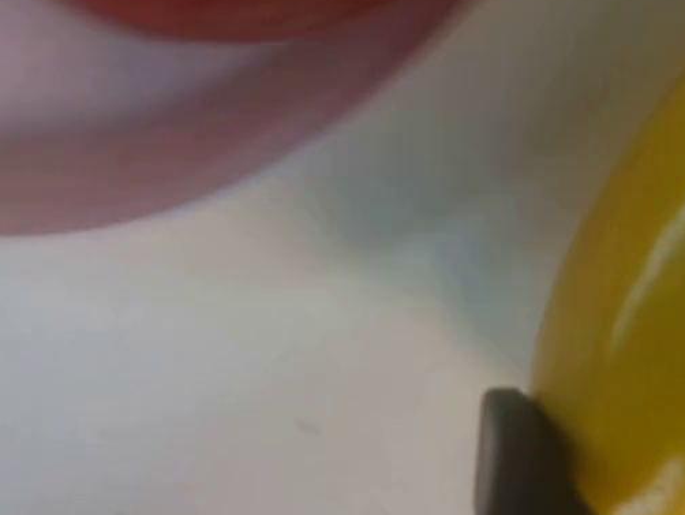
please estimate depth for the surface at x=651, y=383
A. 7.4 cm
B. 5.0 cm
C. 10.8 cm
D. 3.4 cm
C.
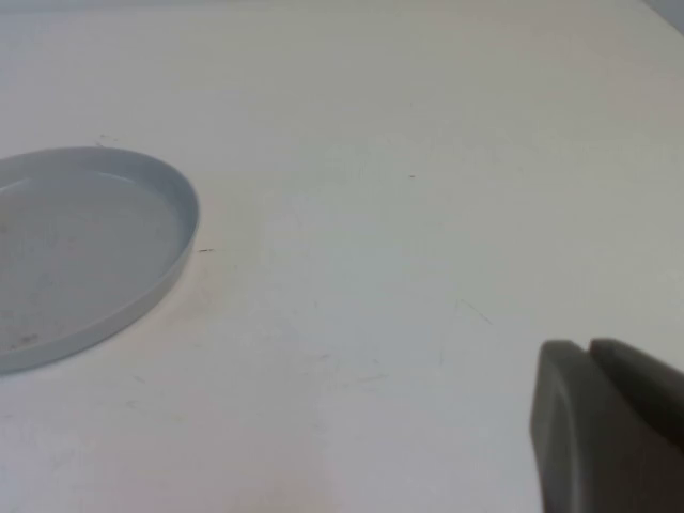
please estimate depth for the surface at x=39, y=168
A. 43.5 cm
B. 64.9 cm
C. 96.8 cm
A.
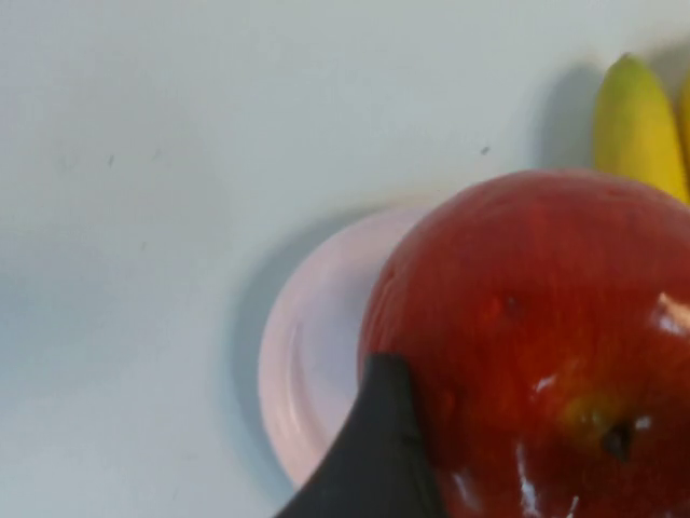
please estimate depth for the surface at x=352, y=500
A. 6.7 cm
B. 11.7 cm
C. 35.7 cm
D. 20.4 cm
A.
